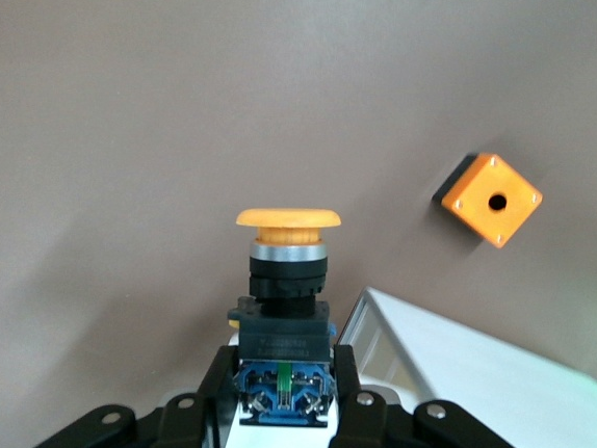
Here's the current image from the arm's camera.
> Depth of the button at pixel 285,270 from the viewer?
Roughly 0.147 metres.
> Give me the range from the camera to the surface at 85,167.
I'd estimate 0.474 metres.
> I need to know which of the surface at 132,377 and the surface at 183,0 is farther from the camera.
The surface at 132,377 is more distant.
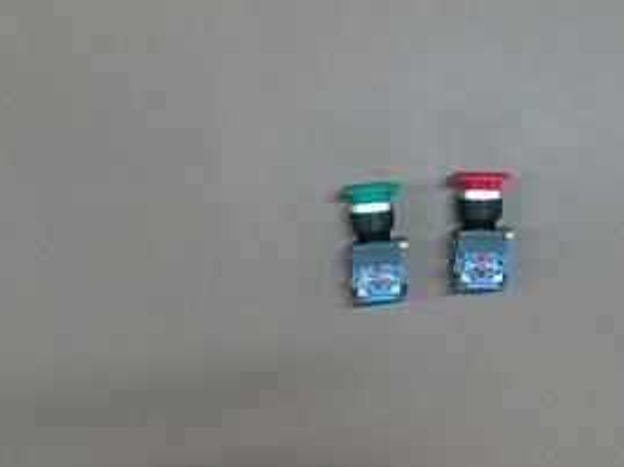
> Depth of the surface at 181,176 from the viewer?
Roughly 0.618 metres.
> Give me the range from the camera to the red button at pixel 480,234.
I'd estimate 0.580 metres.
